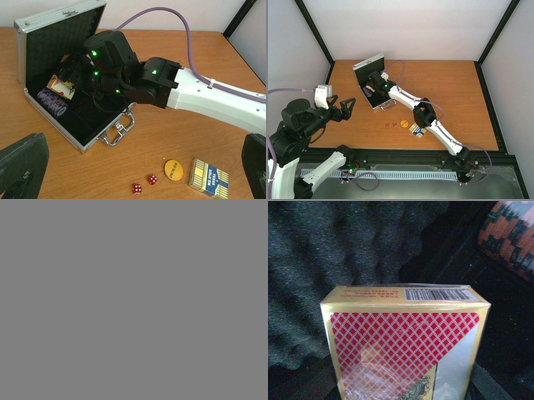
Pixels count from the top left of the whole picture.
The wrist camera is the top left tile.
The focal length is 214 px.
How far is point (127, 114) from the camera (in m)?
0.561
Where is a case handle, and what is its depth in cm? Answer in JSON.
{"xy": [130, 125], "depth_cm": 55.3}
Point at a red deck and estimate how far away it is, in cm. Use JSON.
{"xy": [61, 86], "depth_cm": 49.4}
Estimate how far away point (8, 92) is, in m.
0.528
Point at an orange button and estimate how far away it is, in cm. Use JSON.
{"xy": [173, 170], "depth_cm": 50.6}
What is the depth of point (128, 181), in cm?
46.8
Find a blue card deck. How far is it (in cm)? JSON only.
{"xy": [209, 177], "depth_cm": 50.7}
